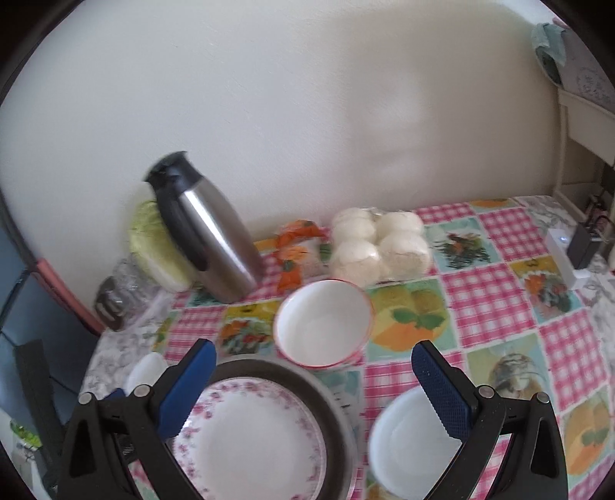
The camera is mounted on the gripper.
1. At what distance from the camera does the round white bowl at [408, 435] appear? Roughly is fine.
170 mm
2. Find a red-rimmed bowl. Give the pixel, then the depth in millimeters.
[323, 321], 310 mm
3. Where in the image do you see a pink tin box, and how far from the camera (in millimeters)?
not in view
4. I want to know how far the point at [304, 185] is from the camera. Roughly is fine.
461 mm
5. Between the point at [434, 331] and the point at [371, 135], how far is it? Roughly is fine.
351 mm
